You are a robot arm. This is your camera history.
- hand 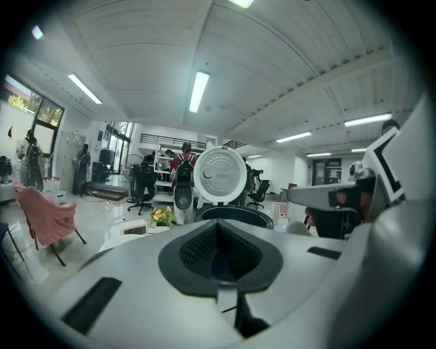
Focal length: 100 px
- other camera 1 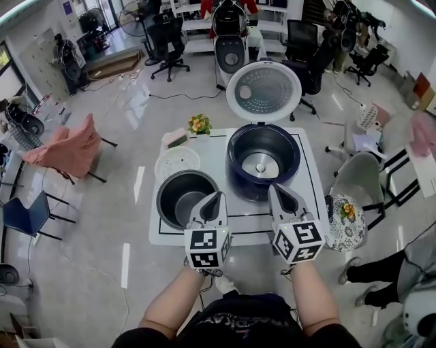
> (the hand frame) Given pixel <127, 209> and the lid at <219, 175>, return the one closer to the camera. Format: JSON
{"estimate": "lid at <219, 175>"}
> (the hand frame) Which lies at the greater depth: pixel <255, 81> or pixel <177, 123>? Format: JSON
{"estimate": "pixel <177, 123>"}
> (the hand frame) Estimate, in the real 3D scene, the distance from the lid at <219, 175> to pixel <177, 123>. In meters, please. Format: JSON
{"estimate_m": 3.69}
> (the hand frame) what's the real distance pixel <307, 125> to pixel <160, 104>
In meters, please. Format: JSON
{"estimate_m": 4.54}
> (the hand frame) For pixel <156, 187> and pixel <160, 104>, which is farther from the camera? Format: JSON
{"estimate": "pixel <156, 187>"}
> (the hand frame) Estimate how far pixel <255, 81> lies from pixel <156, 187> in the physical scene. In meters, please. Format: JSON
{"estimate_m": 4.07}
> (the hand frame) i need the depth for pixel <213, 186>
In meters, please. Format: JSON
{"estimate_m": 0.47}
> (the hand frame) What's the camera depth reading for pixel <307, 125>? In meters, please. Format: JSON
{"estimate_m": 2.51}
